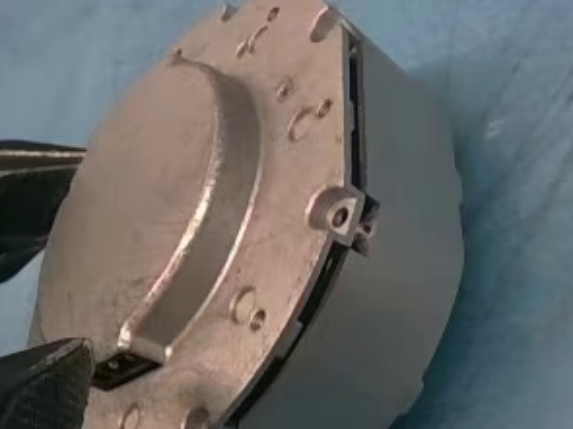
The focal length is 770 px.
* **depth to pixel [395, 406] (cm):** 11.7
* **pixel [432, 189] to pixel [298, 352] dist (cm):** 3.3
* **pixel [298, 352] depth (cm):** 10.5
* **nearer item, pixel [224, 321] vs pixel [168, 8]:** pixel [224, 321]
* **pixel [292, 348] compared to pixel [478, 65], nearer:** pixel [292, 348]
